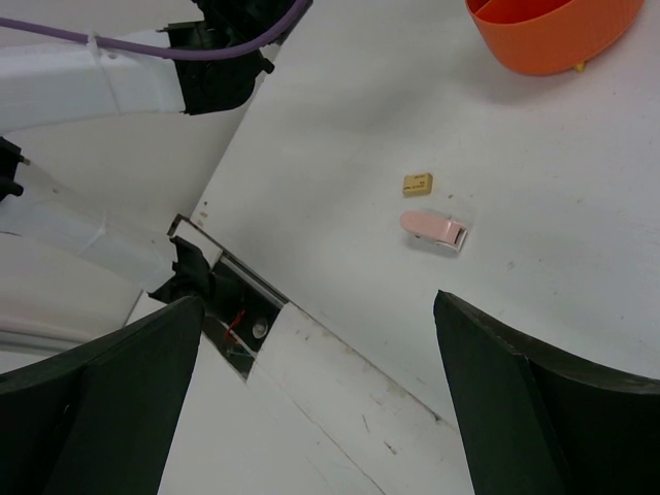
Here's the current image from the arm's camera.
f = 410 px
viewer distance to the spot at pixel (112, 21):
0.67 m
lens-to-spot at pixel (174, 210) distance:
0.85 m
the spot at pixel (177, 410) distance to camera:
0.13 m
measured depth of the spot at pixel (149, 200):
0.81 m
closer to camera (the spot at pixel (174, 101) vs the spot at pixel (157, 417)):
the spot at pixel (157, 417)
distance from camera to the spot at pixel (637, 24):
0.39 m
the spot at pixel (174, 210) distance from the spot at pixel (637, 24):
0.79 m
